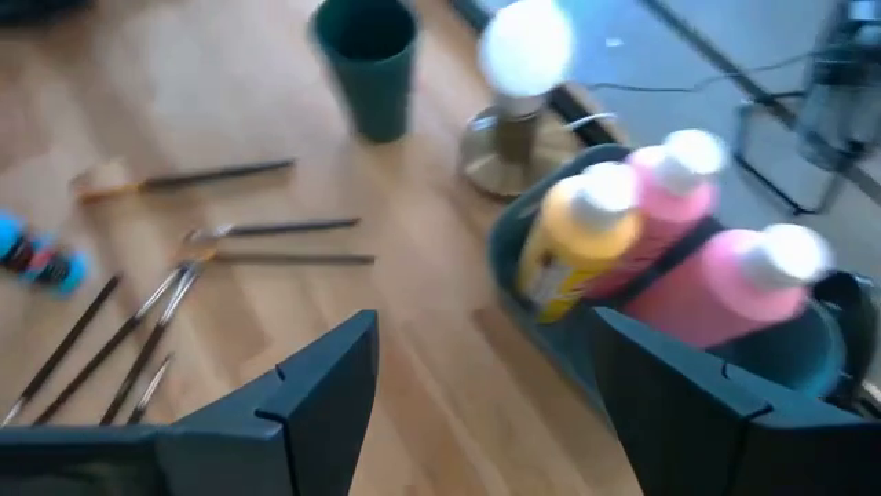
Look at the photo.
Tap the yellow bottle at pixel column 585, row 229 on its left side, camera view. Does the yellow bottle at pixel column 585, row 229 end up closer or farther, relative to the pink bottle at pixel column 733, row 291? Closer
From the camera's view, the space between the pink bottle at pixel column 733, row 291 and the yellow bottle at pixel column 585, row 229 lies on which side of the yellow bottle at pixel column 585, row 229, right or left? Right
